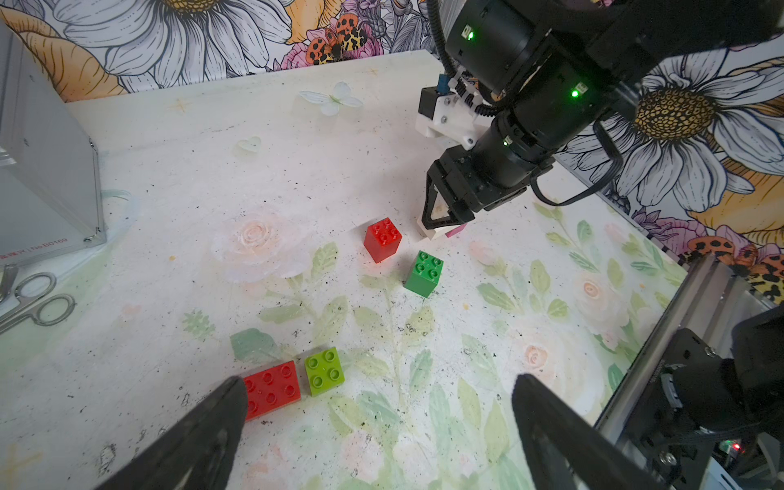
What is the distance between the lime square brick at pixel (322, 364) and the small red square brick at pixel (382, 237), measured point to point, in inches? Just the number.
5.6
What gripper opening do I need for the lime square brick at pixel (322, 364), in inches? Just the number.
1.2
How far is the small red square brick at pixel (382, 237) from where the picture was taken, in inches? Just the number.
12.8
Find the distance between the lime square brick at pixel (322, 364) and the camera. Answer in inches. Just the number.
10.1
